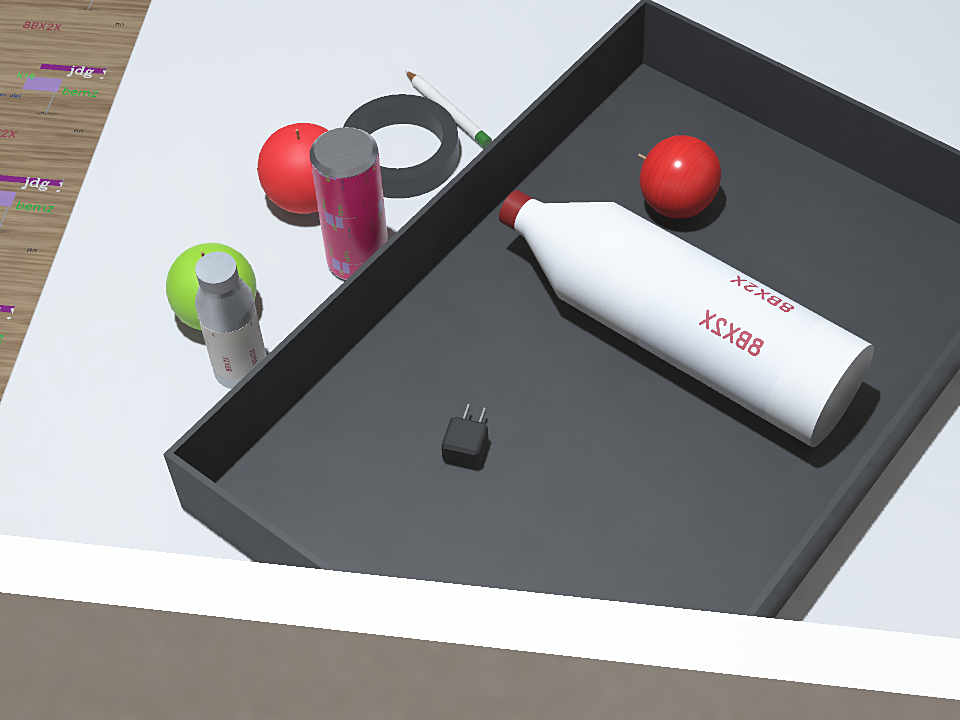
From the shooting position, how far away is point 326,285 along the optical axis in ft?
4.278

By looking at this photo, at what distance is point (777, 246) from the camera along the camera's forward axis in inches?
51.69

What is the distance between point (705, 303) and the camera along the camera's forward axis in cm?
117.3

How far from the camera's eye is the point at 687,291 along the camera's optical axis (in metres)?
1.179

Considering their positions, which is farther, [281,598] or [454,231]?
[454,231]

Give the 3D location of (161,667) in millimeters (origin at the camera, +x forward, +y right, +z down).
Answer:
(527, -106, 103)

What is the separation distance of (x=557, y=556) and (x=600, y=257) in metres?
0.232

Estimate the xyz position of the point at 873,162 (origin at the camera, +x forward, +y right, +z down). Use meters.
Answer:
(1.339, 0.334, -0.168)

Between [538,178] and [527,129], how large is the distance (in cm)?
5.6

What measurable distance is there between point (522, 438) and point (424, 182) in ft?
0.877

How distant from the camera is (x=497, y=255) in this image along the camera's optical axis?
1.314 meters

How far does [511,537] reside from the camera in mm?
1157

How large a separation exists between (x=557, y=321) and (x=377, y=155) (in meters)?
0.199

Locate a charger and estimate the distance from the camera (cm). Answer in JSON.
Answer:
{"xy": [465, 441], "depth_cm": 117.8}

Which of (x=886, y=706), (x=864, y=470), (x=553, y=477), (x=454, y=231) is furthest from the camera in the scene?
(x=454, y=231)

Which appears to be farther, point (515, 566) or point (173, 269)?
point (173, 269)

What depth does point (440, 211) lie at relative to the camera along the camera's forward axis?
4.165 feet

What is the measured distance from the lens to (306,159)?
129.7 centimetres

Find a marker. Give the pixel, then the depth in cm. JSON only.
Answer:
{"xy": [451, 109], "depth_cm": 140.4}
